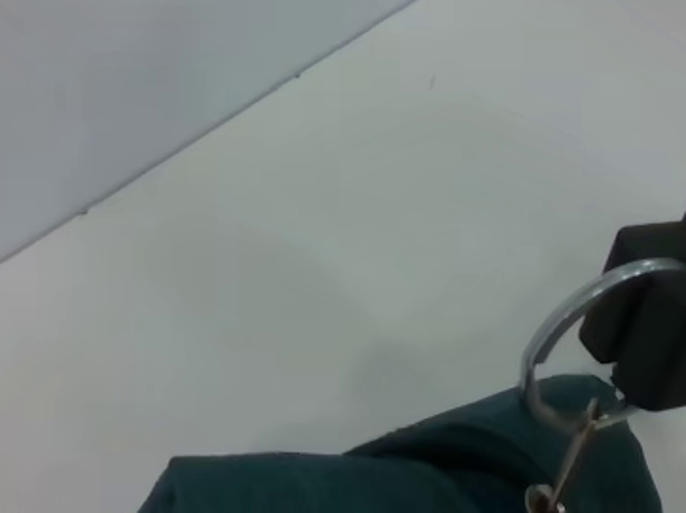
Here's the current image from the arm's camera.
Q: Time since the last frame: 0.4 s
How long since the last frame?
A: It has been 0.4 s since the last frame.
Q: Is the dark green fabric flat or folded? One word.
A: Folded
Q: How much distance separates the camera from the point at (19,57)? Answer in mm. No need to be exact. Format: JSON
A: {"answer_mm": 420}
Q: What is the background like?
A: A plain, pale surface
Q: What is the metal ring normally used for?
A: Holding small items together
